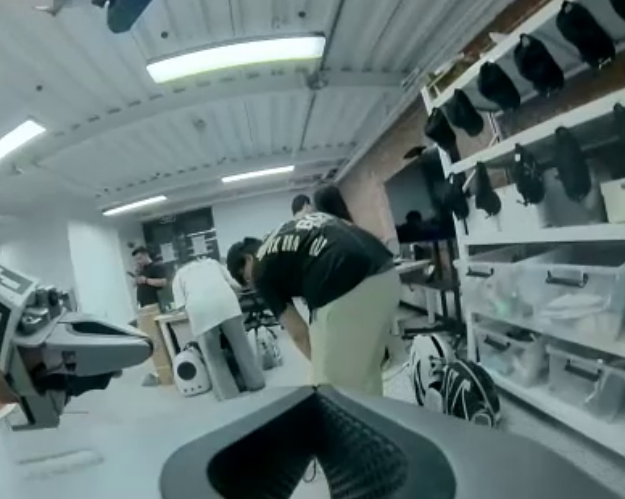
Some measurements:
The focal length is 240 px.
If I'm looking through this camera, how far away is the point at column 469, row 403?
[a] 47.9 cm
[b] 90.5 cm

b

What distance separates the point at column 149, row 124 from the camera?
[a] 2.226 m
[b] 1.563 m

a

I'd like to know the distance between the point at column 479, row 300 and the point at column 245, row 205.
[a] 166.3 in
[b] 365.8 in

a

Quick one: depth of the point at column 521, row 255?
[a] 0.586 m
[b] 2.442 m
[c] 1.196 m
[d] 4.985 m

c

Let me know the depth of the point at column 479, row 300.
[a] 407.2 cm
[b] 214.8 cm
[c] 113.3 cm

c

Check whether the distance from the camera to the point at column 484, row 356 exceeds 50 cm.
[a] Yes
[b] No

a

